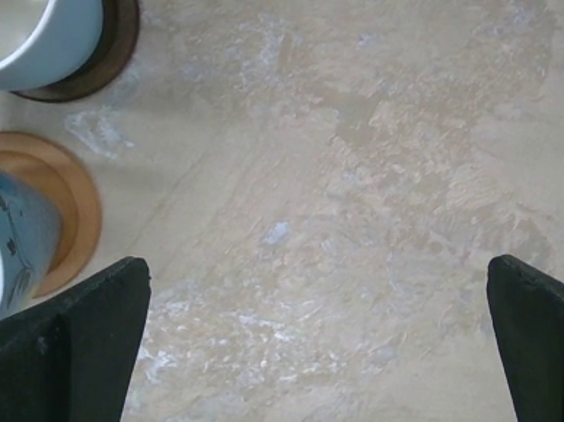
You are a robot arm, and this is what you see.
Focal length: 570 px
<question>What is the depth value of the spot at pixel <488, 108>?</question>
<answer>About 32.5 centimetres</answer>
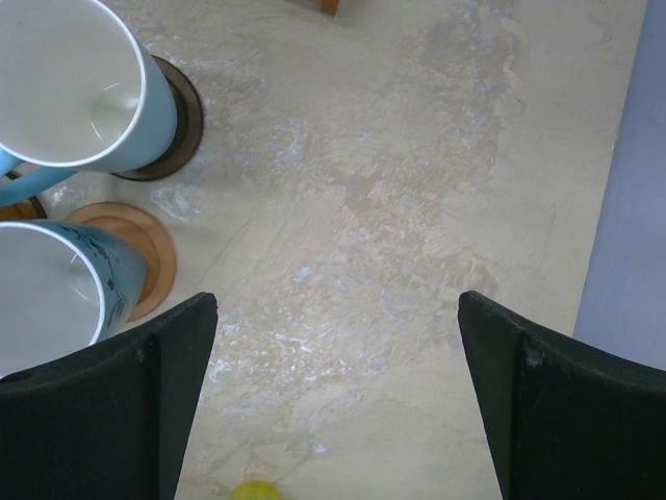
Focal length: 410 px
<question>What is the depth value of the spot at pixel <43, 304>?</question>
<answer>About 26.1 centimetres</answer>
